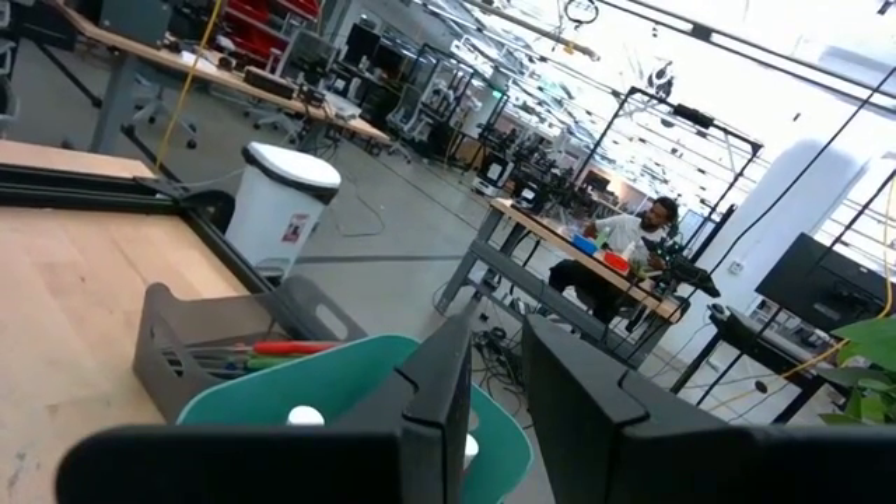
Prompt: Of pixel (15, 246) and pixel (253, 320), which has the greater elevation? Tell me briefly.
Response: Of pixel (15, 246) and pixel (253, 320), pixel (253, 320) is higher.

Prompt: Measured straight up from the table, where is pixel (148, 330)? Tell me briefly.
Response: Measured up from the table, pixel (148, 330) is at 59 mm.

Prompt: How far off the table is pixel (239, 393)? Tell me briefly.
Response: Measured up from the table, pixel (239, 393) is at 115 mm.

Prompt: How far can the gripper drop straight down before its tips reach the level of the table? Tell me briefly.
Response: To bring its tips level with the table, the hand must descend 314 mm.

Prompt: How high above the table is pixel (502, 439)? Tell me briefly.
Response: Measured up from the table, pixel (502, 439) is at 112 mm.

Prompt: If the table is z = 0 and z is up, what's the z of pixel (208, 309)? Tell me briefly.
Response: Pixel (208, 309) is 51 mm above the table.

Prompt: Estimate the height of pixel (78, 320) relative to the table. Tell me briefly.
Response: Relative to the table, the height of pixel (78, 320) is 0 mm.

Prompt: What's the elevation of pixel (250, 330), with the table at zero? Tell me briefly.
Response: Measured up from the table, pixel (250, 330) is at 17 mm.

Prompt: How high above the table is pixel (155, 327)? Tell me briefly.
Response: Relative to the table, the height of pixel (155, 327) is 69 mm.

